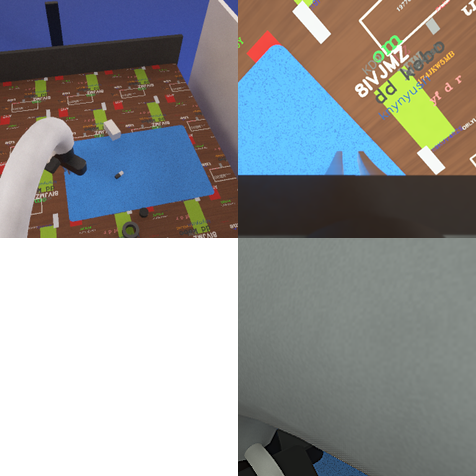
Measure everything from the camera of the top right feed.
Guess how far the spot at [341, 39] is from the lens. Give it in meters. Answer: Somewhere near 0.199m.
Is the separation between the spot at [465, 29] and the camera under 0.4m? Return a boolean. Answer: True
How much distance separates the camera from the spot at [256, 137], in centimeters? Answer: Maybe 21.5cm.
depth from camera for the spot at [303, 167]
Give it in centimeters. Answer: I'd say 23.2cm.
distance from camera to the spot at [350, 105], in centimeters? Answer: It's roughly 21.8cm from the lens.
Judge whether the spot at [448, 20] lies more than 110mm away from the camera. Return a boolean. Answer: True
